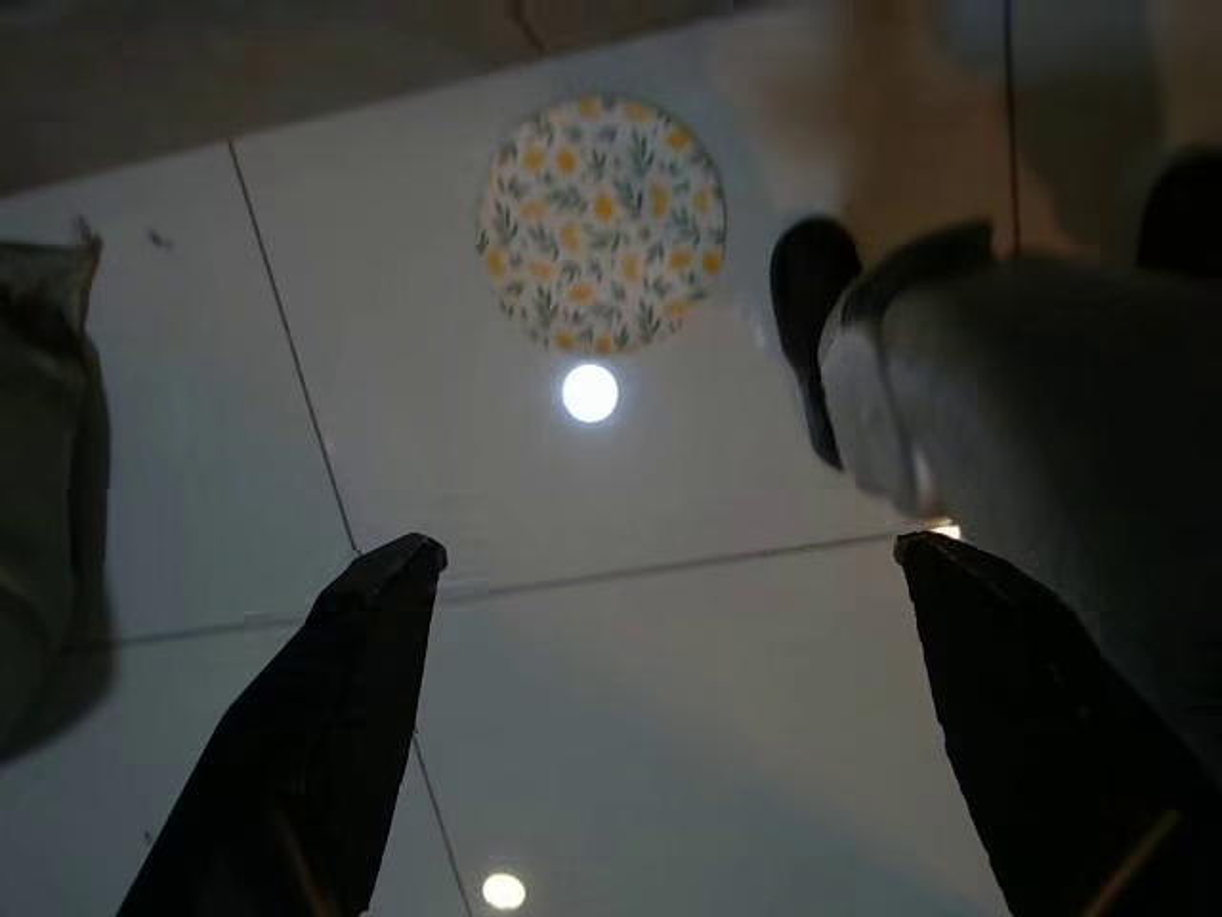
Width-wise, the flowered plate comes in at nineteen centimetres.
From the look of it, the flowered plate is sixty-one centimetres from the camera.
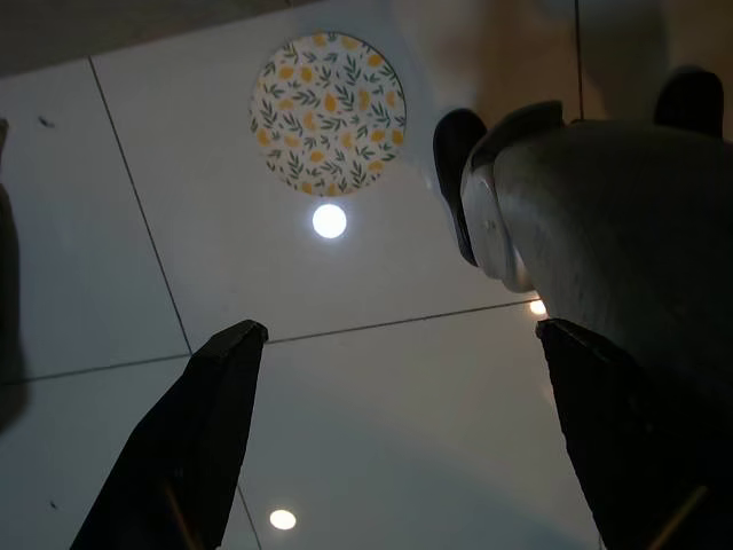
Width-wise, the patterned round plate comes in at twenty centimetres.
From the look of it, the patterned round plate is fifty-nine centimetres from the camera.
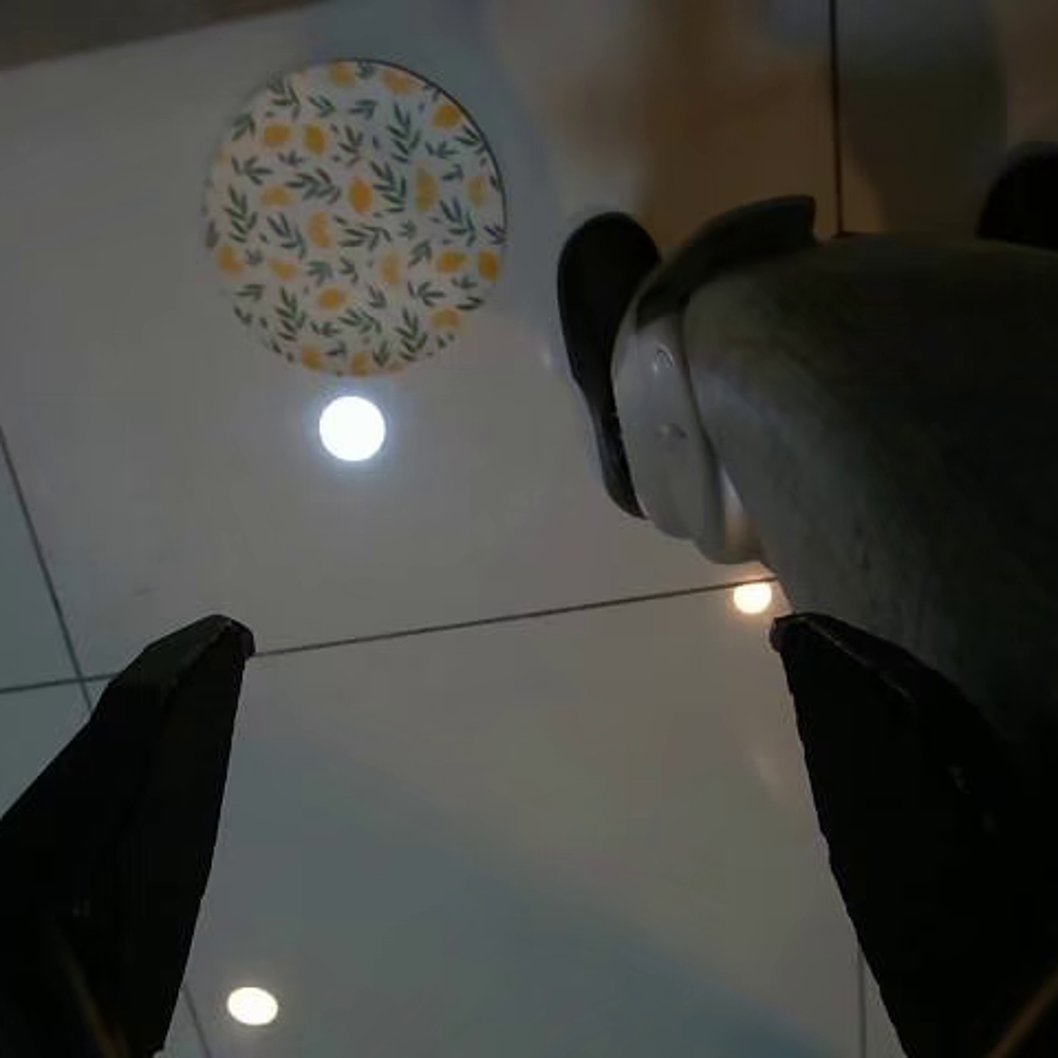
Width-wise, the leaf-patterned disc comes in at twenty centimetres.
From the look of it, the leaf-patterned disc is fifty-nine centimetres from the camera.
